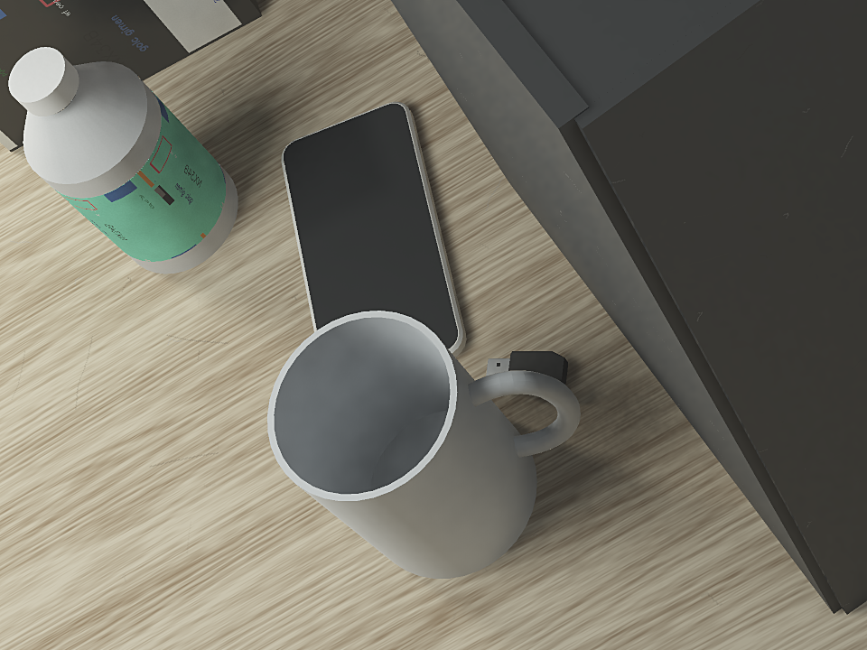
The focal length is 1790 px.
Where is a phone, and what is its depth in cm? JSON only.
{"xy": [370, 224], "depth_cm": 90.4}
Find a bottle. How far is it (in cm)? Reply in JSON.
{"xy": [123, 160], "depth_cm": 85.6}
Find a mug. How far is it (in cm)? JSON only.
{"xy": [388, 420], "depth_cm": 84.1}
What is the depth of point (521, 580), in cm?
80.6
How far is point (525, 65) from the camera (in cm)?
41.2
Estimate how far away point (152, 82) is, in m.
1.004
